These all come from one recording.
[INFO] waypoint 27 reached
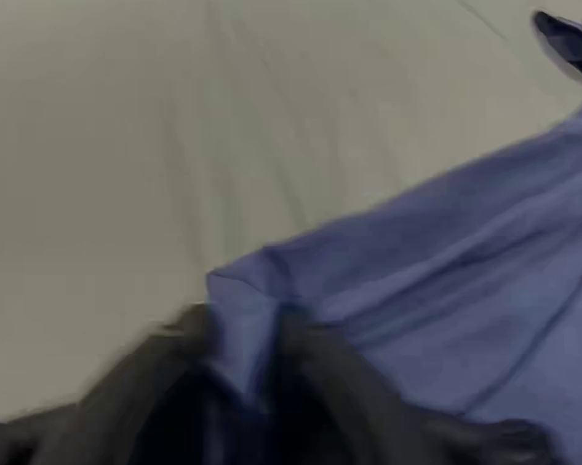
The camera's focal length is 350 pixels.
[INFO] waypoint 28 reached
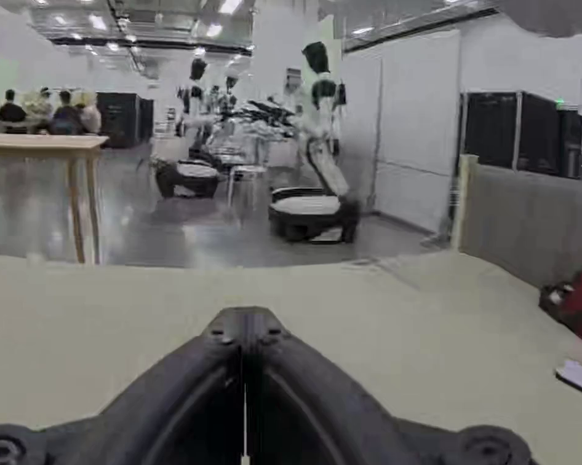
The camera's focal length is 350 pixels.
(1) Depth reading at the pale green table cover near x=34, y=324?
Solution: 59.9 centimetres
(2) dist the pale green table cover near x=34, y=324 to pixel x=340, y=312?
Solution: 70.2 centimetres
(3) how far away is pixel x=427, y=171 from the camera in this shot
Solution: 291.3 centimetres
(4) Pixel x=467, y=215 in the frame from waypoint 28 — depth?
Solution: 126.3 centimetres
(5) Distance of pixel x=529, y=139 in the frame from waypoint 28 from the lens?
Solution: 353.4 centimetres
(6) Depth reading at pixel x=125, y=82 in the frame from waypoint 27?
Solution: 16.0 centimetres
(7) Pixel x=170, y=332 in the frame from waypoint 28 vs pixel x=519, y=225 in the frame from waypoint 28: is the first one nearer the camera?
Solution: yes
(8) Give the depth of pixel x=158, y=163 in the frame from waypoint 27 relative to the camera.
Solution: 13.9 centimetres
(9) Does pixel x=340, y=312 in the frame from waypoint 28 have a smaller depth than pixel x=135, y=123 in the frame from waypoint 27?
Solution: no
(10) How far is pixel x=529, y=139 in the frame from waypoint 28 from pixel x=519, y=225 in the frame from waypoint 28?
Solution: 344.8 centimetres
